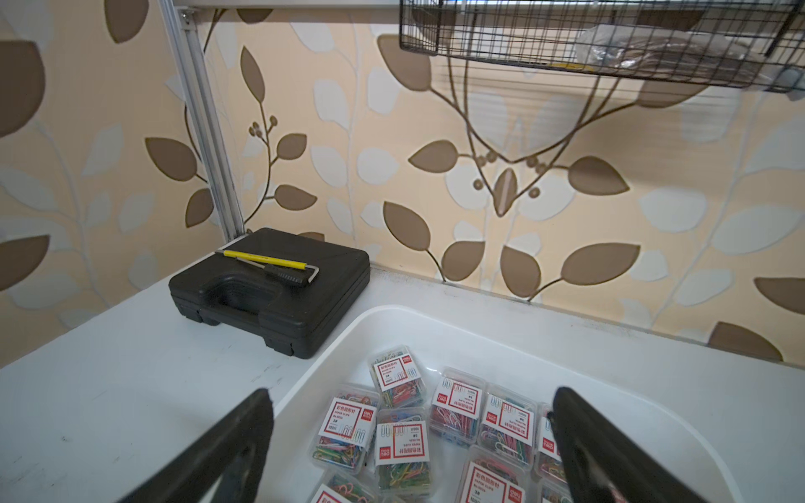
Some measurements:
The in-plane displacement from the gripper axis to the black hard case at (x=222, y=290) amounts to 28.2cm left and 15.5cm down.
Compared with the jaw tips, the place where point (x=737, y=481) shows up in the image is lower.
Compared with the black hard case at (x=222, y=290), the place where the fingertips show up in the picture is lower.
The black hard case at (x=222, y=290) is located 43.0cm from the end effector's fingertips.
